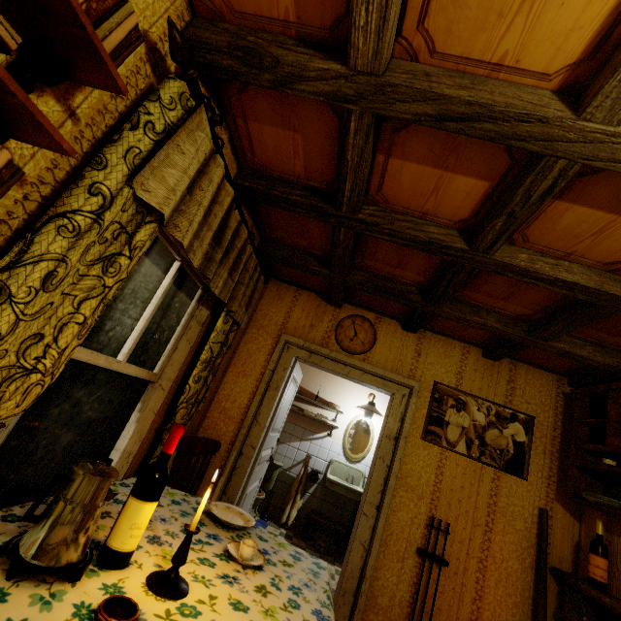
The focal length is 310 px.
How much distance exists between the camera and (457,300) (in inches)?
105

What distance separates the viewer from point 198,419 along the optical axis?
2.96 metres

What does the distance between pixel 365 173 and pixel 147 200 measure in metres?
1.08

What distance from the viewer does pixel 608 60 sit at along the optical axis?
100 cm

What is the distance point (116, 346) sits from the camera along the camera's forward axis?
1.68 metres

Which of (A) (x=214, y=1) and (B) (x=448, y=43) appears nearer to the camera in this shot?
(B) (x=448, y=43)

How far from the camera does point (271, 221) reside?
2.63 meters

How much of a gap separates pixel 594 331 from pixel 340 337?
2.10 metres

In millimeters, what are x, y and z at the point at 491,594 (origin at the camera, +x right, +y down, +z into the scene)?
(1492, 2340, 2561)

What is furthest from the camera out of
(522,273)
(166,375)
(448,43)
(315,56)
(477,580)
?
(477,580)

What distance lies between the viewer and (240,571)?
1324 mm

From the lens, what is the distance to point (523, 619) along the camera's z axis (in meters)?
2.50

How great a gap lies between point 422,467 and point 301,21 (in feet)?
10.8

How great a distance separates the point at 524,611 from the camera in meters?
2.52

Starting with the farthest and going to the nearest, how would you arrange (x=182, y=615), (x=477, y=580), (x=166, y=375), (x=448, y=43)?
(x=477, y=580), (x=166, y=375), (x=448, y=43), (x=182, y=615)

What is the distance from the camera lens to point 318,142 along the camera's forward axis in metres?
1.73

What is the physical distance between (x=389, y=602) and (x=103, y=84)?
3.69 meters

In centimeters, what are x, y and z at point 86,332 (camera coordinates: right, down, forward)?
(-87, 8, 121)

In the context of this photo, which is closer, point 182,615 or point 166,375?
point 182,615

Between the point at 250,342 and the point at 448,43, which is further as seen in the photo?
the point at 250,342

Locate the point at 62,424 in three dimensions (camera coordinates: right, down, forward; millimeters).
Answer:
(-1201, 552, 1504)

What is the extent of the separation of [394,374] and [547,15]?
2.71 m

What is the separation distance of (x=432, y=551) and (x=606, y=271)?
8.38 ft
